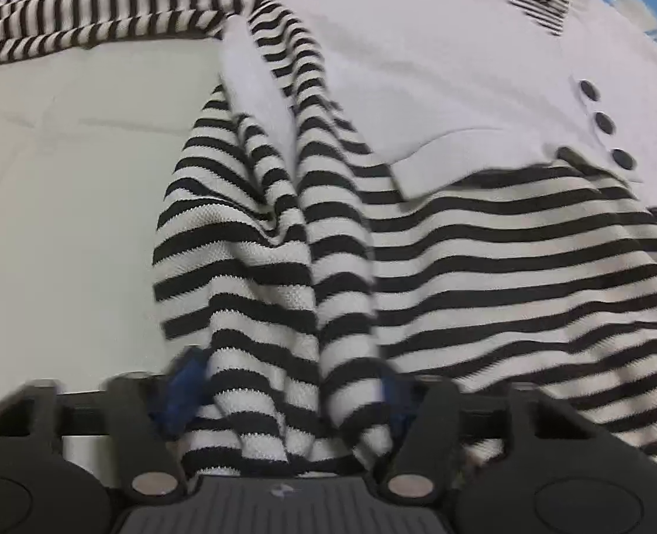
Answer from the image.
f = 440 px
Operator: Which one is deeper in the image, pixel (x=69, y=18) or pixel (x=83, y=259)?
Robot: pixel (x=69, y=18)
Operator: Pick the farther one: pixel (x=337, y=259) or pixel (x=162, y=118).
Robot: pixel (x=162, y=118)
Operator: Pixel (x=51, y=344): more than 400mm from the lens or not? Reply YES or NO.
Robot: NO
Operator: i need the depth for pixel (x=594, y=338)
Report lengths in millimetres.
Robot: roughly 178mm
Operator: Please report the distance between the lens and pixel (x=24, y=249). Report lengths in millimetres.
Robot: roughly 177mm
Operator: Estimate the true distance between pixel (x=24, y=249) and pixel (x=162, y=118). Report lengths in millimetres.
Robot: roughly 107mm
